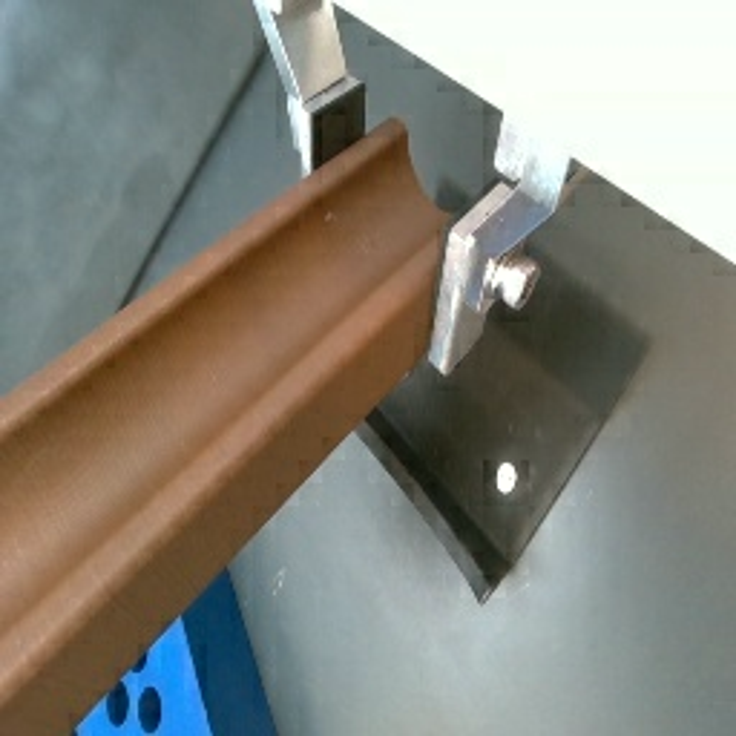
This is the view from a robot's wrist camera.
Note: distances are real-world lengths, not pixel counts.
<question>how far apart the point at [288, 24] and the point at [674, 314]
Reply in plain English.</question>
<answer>Measured in 3D, the distance from the point at [288, 24] to the point at [674, 314] is 20.8cm.</answer>
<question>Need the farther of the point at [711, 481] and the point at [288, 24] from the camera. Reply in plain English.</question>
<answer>In terms of distance to the camera, between the point at [711, 481] and the point at [288, 24] the larger belongs to the point at [711, 481].</answer>
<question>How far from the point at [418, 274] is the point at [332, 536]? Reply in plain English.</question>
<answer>Between the point at [332, 536] and the point at [418, 274], the distance is 18.9cm.</answer>
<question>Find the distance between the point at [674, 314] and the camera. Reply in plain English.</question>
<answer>The distance between the lens and the point at [674, 314] is 22.1cm.</answer>
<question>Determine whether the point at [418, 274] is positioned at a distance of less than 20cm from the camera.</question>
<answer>Yes</answer>
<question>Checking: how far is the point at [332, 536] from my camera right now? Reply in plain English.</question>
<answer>The point at [332, 536] is at a depth of 28.0cm.</answer>
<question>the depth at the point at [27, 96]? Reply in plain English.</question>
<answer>Relative to the camera, the point at [27, 96] sits at a depth of 33.1cm.</answer>
